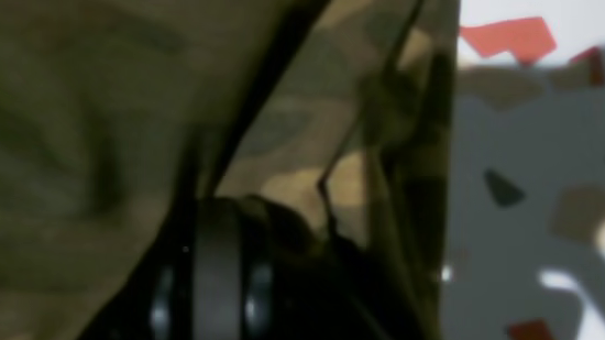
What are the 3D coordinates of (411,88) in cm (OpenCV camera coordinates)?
(1.9, -1.4, 11.4)

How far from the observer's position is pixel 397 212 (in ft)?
0.36

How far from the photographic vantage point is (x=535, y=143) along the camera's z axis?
0.12m

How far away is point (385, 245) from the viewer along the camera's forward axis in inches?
4.30

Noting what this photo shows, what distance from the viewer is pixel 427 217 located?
4.39 inches

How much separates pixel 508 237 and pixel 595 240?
0.051 ft

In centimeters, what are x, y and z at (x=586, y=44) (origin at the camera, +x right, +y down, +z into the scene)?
(5.1, -2.2, 12.2)

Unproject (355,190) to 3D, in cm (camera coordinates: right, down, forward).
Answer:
(0.9, 0.4, 11.1)

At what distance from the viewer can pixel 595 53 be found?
12.2cm

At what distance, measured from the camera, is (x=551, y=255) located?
0.392 feet

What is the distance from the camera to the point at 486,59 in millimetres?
121

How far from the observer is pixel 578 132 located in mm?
121

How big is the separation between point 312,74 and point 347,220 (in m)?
0.03

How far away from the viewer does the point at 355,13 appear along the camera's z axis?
0.365 feet
